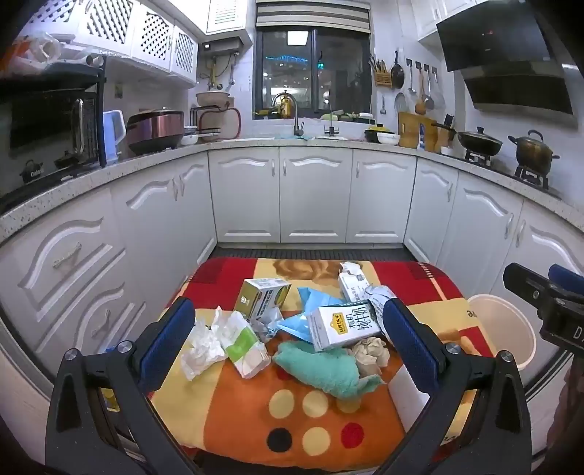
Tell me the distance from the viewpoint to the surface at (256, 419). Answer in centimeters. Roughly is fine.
19 centimeters
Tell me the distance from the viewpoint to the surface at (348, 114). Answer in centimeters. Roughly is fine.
169 centimeters
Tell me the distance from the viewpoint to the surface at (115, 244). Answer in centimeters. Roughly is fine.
53 centimeters
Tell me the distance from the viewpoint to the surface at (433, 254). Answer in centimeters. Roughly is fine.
115 centimeters
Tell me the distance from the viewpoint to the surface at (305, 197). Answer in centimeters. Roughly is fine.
142 centimeters
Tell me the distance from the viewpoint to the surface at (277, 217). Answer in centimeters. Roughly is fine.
148 centimeters
